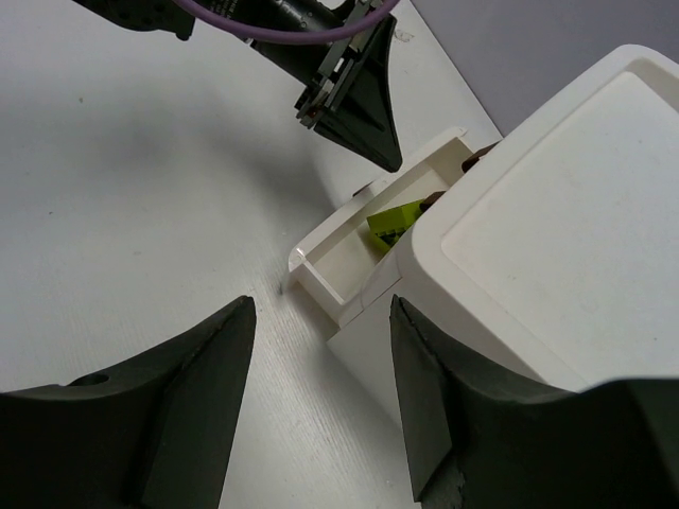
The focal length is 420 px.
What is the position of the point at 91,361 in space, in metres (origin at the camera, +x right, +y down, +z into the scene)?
(-0.229, 0.093, 0.380)

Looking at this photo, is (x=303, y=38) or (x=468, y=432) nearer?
(x=468, y=432)

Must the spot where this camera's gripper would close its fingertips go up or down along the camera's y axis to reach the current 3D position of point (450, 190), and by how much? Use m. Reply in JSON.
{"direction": "up", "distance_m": 0.054}

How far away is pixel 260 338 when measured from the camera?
420mm

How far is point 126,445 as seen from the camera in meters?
0.06

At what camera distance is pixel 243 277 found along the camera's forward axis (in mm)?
437

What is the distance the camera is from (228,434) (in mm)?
116

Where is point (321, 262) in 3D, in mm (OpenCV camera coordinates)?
(-20, 2, 462)

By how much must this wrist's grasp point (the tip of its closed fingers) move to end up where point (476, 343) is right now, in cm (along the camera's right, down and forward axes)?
(7.4, 2.4, 5.4)

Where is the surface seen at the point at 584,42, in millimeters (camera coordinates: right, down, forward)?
(265, -236, 445)

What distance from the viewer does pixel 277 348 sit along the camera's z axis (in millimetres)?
420

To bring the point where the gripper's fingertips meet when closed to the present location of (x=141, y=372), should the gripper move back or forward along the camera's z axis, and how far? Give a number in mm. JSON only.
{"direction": "back", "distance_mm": 69}

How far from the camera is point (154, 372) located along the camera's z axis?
80mm

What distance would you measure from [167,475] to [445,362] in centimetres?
5.8

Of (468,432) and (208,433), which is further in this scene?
(208,433)

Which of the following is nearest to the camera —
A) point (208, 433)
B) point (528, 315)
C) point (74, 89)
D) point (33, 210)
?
point (208, 433)

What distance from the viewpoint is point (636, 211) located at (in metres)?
0.25

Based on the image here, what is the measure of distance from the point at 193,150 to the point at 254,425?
308 millimetres

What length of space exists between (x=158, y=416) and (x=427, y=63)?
63.7 cm

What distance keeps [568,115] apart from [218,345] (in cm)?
26.1

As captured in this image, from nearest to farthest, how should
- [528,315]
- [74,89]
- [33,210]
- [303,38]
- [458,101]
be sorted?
[528,315], [303,38], [33,210], [74,89], [458,101]

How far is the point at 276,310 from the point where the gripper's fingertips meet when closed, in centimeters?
29.2

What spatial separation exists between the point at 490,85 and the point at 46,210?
0.56 metres

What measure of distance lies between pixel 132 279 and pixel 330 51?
286 millimetres

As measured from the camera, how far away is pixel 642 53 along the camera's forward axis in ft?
0.99

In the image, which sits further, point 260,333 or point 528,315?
point 260,333

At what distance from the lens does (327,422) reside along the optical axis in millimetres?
405
